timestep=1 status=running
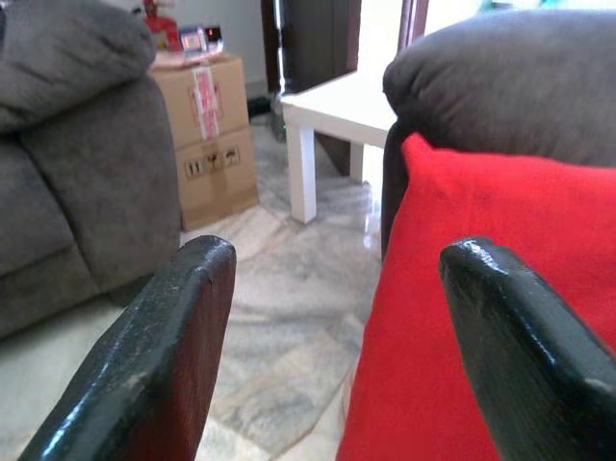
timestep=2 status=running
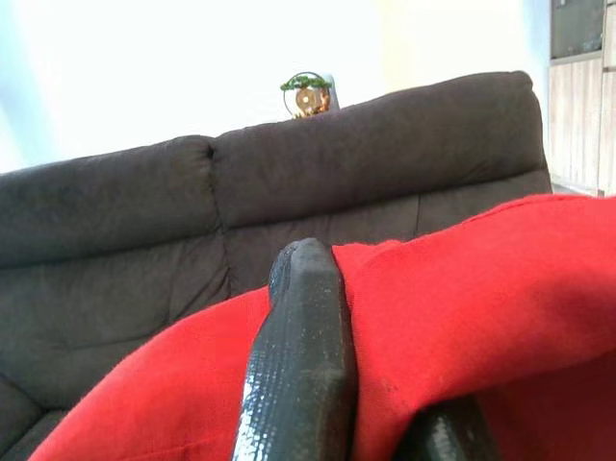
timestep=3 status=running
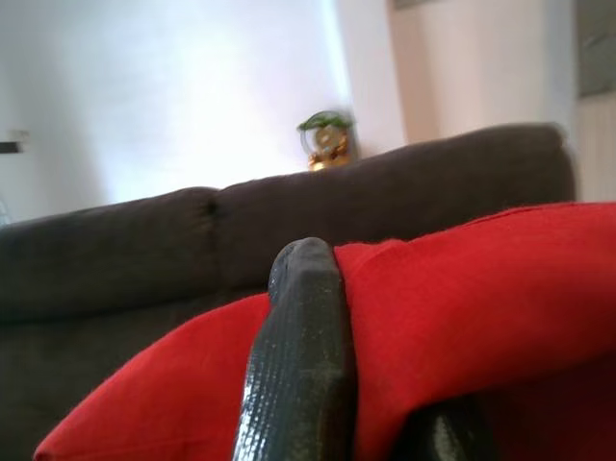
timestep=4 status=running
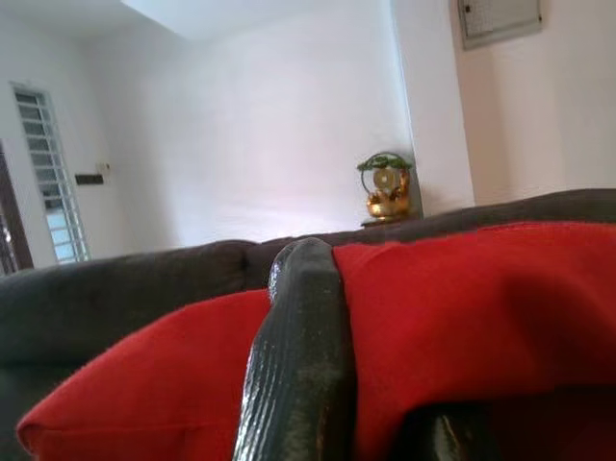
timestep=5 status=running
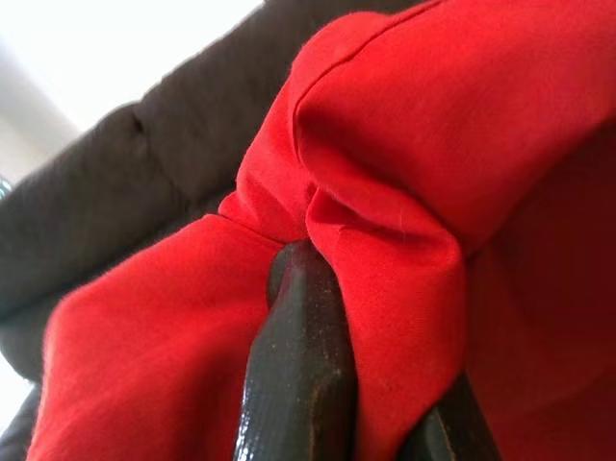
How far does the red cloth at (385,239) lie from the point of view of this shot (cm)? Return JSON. {"answer_cm": 6.5}
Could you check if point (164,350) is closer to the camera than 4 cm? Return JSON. {"answer": false}
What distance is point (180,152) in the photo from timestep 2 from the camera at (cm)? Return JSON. {"answer_cm": 80.3}
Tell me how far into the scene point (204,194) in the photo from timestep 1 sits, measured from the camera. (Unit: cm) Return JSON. {"answer_cm": 99.4}
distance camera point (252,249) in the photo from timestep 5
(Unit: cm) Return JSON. {"answer_cm": 11.1}
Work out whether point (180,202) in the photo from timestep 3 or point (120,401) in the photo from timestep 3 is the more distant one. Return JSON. {"answer": "point (180,202) in the photo from timestep 3"}
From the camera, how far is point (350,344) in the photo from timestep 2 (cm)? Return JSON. {"answer_cm": 5.6}
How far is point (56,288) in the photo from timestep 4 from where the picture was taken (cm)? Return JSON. {"answer_cm": 87.3}
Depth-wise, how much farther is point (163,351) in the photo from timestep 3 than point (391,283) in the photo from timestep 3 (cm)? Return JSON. {"answer_cm": 2.4}
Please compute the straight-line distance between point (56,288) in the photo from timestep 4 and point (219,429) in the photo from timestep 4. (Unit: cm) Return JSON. {"answer_cm": 97.3}
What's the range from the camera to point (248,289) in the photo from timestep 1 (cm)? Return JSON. {"answer_cm": 85.7}
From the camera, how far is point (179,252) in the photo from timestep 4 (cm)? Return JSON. {"answer_cm": 84.9}
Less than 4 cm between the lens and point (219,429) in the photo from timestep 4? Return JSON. {"answer": false}
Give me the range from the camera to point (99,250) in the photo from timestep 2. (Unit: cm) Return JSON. {"answer_cm": 82.3}
